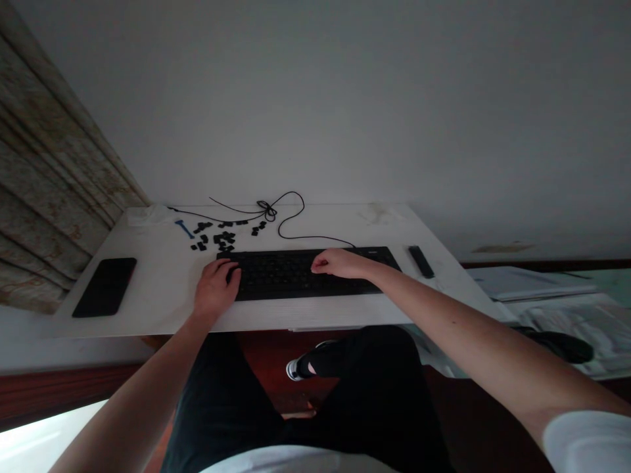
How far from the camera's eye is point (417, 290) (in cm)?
33.5

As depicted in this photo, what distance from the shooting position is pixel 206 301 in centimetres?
32.7

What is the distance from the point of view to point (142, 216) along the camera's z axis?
0.467m

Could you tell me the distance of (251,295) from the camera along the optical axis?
397mm

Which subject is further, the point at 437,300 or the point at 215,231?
the point at 215,231

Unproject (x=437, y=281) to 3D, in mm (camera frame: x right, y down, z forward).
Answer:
(259, 132, 537)

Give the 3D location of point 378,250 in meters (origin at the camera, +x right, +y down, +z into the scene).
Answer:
(0.144, 0.043, 0.549)

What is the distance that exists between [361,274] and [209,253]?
34.4 centimetres

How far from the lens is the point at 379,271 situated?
364mm

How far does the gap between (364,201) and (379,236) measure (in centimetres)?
16.8

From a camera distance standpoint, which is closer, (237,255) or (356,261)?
(356,261)

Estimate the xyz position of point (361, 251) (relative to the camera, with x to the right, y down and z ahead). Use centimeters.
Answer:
(10.3, 4.6, 54.1)

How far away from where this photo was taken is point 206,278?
35.7 centimetres

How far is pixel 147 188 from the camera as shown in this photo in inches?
19.18

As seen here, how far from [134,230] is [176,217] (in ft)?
0.367

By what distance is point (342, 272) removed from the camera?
386 mm

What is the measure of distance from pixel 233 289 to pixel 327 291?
0.193 metres

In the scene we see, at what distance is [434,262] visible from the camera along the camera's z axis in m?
0.574

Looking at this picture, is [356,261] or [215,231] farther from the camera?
[215,231]

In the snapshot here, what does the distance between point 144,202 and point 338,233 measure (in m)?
0.557

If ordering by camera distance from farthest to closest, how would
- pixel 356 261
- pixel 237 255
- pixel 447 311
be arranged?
pixel 237 255
pixel 356 261
pixel 447 311

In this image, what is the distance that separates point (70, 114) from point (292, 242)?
0.535 meters

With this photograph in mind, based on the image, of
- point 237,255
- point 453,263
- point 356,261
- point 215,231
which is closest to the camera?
point 356,261
